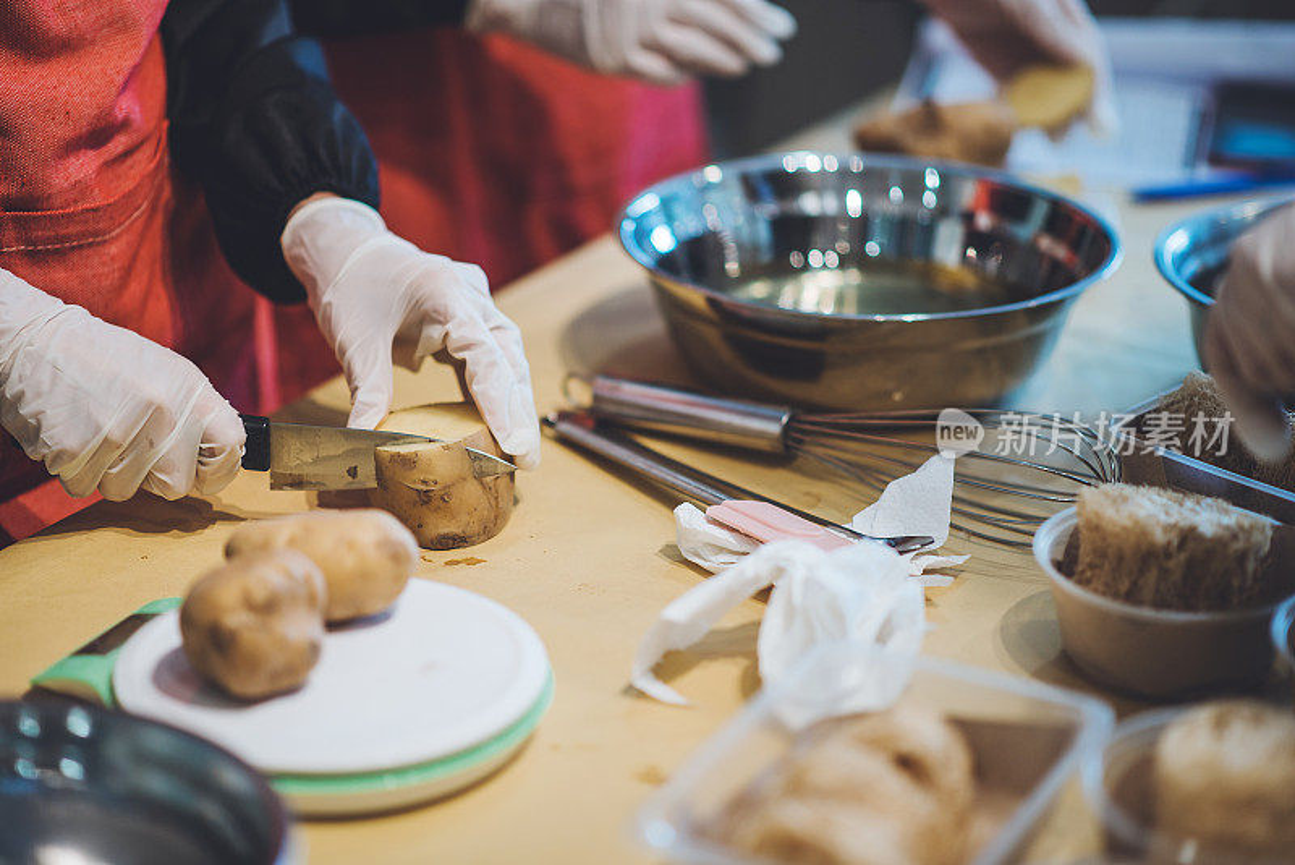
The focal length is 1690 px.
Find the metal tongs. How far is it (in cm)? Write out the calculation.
Pixel: (692, 477)
Opposite edges: (543, 421), (925, 548)
Span in the image = sqrt((925 - 543)^2 + (548 - 421)^2) = 403 px
Physical span ≈ 20.2 cm
Depth = focal length * physical span / span in the image = 1690 * 20.2 / 403 = 84.7 cm
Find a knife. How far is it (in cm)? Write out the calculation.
Pixel: (334, 454)
Opposite edges: (243, 451), (515, 467)
Span in the image = sqrt((515 - 243)^2 + (467 - 451)^2) = 272 px
Physical span ≈ 12.6 cm
Depth = focal length * physical span / span in the image = 1690 * 12.6 / 272 = 78.3 cm
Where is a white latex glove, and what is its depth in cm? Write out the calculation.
Pixel: (408, 316)
Opposite edges: (288, 219), (538, 430)
Span in the image = sqrt((538 - 288)^2 + (430 - 219)^2) = 327 px
Physical span ≈ 16.2 cm
Depth = focal length * physical span / span in the image = 1690 * 16.2 / 327 = 83.7 cm
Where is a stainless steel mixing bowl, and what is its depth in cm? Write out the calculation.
Pixel: (863, 279)
Opposite edges: (630, 255), (1106, 274)
Span in the image = sqrt((1106 - 630)^2 + (274 - 255)^2) = 476 px
Physical span ≈ 27.6 cm
Depth = focal length * physical span / span in the image = 1690 * 27.6 / 476 = 98.0 cm
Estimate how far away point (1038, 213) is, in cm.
97.8
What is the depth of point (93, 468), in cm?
77.5
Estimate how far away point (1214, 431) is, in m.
0.758
